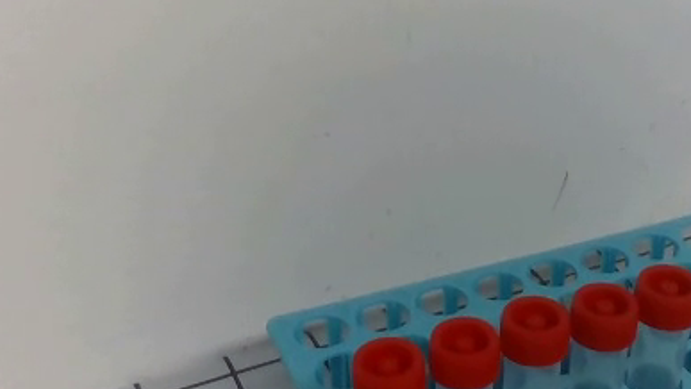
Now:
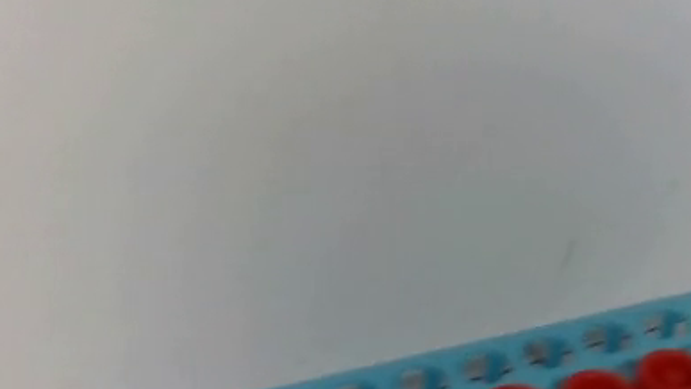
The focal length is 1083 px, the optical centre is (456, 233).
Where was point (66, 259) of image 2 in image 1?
[134, 195]
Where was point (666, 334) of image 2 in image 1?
[657, 257]
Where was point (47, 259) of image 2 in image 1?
[117, 195]
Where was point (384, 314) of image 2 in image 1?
[407, 242]
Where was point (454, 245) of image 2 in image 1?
[469, 179]
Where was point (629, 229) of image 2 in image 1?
[623, 163]
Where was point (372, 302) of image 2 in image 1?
[397, 231]
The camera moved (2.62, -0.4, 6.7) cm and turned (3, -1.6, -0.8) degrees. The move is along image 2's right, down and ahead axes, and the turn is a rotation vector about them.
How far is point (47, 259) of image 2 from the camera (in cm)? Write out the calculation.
In image 1: (117, 195)
Lens distortion: small
With the camera's turn undone = (117, 195) rotated by (-3, 1.6, 0.8) degrees = (150, 247)
Shift in x = 150 - 47 = 103 px
Pixels from centre = 150 - 456 = -306 px
Depth = (focal length · move right - pixels from centre · move ahead) / shift = (1083 · 2.62 - (-306) · 6.7) / 103 = (2837.46 - (-2050.2)) / 103 = 4887.66 / 103 = 47.5 cm
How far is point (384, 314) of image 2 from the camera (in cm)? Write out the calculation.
In image 1: (407, 242)
Lens distortion: small
With the camera's turn undone = (407, 242) rotated by (-3, 1.6, 0.8) degrees = (437, 298)
Shift in x = 437 - 384 = 53 px
Pixels from centre = 437 - 456 = -19 px
Depth = (focal length · move right - pixels from centre · move ahead) / shift = (1083 · 2.62 - (-19) · 6.7) / 53 = (2837.46 - (-127.3)) / 53 = 2964.76 / 53 = 55.9 cm
